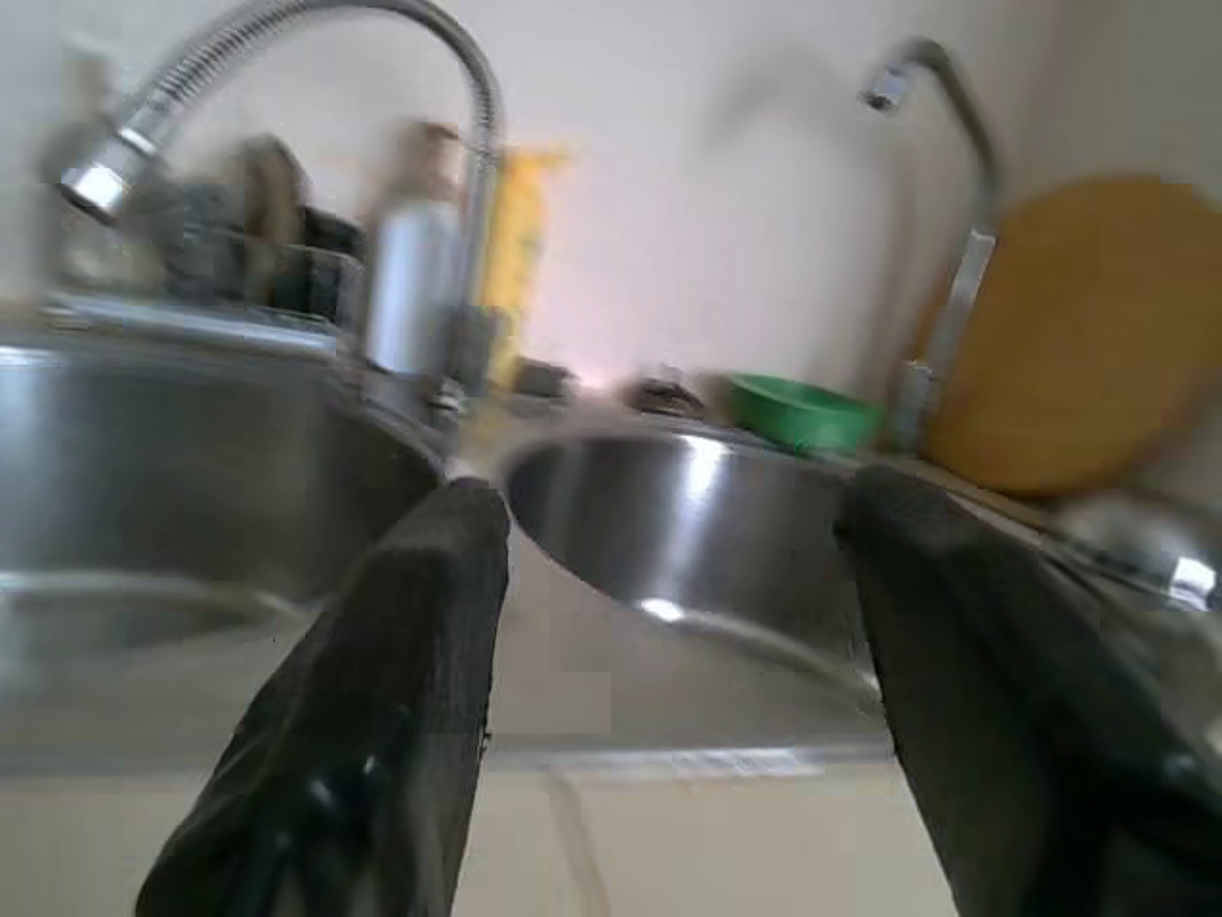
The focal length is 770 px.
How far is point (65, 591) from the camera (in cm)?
49.5
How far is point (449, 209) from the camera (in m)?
0.583
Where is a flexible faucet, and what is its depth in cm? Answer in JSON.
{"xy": [923, 381], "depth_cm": 72.6}
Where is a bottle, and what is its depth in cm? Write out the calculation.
Pixel: (413, 277)
Endpoints: (406, 372), (429, 123)
Apparent size = sqrt((429 - 406)**2 + (372 - 123)**2) = 250 px
True size ~ 18.7 cm
Depth = focal length * true size / apparent size = 770 * 18.7 / 250 = 57.6 cm
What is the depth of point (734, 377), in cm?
72.8
